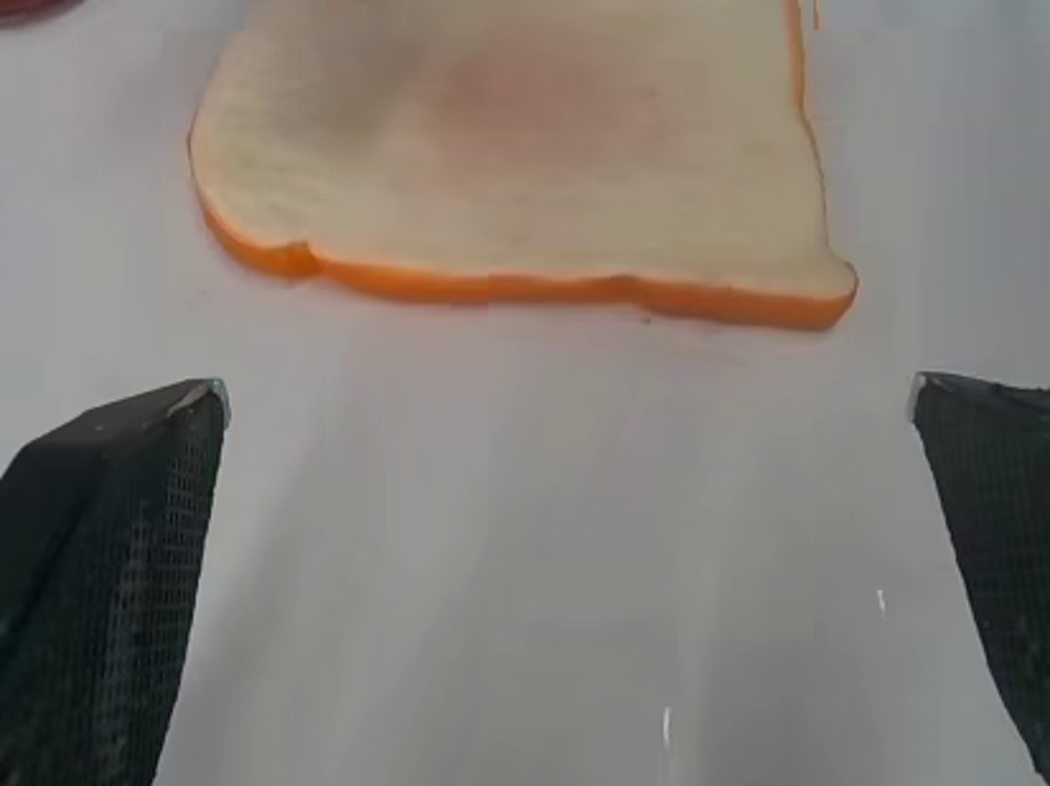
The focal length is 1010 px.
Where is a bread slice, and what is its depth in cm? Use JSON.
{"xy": [502, 125], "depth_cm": 21.5}
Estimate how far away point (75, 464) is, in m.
0.073
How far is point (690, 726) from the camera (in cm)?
14.8
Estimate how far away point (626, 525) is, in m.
0.168
